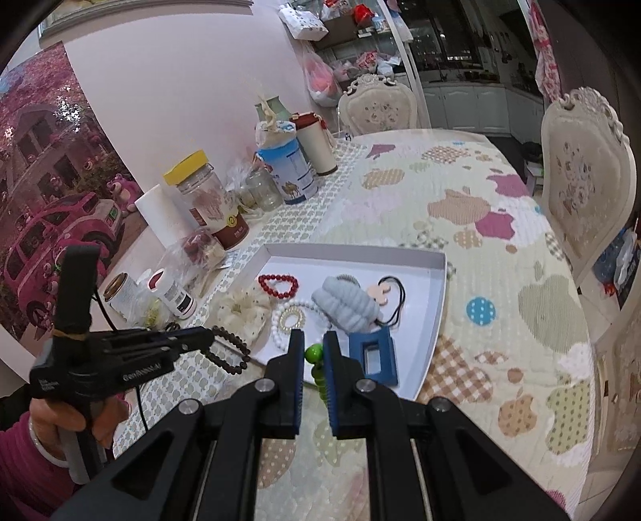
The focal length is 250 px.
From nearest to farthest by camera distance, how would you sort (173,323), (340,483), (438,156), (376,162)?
(340,483) < (173,323) < (438,156) < (376,162)

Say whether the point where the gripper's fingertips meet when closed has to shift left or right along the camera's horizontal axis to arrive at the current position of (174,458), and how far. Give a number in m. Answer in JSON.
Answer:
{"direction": "left", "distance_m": 0.034}

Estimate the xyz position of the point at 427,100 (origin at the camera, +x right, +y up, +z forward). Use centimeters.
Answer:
(144.4, 213.2, 219.4)

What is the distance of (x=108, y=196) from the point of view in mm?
416

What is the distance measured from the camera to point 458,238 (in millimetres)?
342

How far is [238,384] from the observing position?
31.2cm

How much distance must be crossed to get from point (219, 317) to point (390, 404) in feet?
1.18

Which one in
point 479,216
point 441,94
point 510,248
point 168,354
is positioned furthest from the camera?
point 441,94

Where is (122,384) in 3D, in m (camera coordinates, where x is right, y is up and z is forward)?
(-0.120, -0.071, 0.111)

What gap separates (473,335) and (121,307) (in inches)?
24.70

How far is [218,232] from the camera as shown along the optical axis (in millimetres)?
572

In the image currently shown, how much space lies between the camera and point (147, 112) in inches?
17.94

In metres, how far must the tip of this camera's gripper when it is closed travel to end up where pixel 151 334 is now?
0.17

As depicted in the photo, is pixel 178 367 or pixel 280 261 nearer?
pixel 178 367

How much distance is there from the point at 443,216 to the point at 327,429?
389mm

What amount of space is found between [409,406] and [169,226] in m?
0.61

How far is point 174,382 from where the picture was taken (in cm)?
35.3

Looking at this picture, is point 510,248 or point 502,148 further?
point 502,148

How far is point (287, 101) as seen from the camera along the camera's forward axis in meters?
1.02

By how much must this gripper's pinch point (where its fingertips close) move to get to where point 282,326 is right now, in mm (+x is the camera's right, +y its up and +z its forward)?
(-40, -39, 218)

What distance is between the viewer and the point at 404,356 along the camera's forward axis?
0.26 m

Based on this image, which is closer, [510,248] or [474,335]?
[474,335]

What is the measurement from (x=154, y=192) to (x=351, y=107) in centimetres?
123.9

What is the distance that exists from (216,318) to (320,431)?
243mm

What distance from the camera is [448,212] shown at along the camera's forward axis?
0.39m

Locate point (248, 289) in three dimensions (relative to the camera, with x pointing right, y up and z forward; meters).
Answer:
(-0.103, -0.025, 0.402)

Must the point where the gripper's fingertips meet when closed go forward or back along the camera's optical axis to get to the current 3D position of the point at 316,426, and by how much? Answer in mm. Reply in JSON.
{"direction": "forward", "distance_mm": 108}
